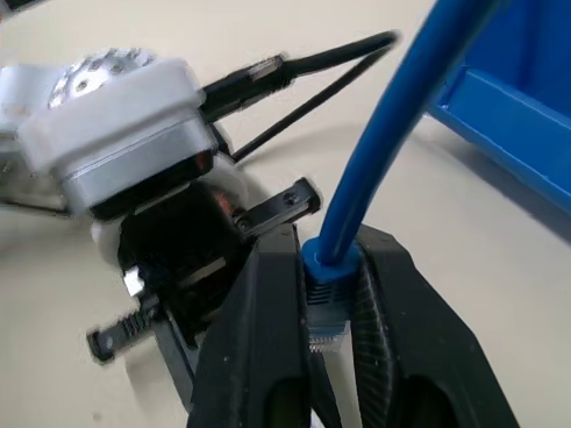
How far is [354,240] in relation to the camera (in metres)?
0.08

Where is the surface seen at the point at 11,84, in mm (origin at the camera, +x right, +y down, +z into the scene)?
(-125, -59, 202)

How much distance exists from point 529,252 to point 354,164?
0.16 m

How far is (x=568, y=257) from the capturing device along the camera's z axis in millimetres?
192

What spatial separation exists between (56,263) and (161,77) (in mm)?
173

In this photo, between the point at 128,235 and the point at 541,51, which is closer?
the point at 128,235

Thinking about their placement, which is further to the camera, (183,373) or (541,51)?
(541,51)

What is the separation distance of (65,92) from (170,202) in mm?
77

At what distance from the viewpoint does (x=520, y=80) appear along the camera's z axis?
221 mm

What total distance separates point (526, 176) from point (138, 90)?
152 mm

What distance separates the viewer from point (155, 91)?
4.95 inches

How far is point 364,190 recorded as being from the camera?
2.69 inches

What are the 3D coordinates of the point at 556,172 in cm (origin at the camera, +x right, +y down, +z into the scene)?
(10.3, -1.6, 17.5)

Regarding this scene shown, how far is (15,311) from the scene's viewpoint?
0.793ft

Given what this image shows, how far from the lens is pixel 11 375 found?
0.22m

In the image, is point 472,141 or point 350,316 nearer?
point 350,316

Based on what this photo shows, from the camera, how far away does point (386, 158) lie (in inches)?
2.53
